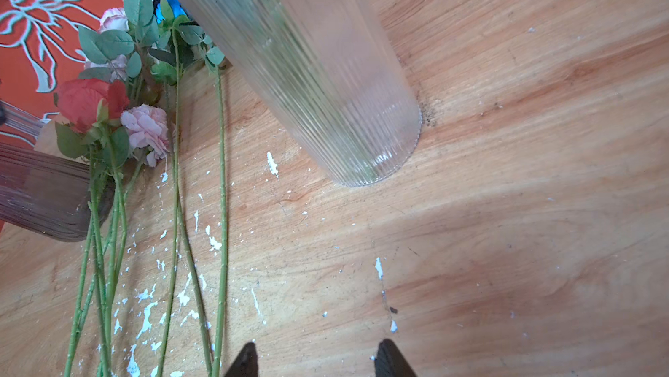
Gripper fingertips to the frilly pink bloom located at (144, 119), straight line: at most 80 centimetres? yes
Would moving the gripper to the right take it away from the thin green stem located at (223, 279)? yes
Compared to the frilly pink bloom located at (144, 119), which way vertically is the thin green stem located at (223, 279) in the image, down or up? down
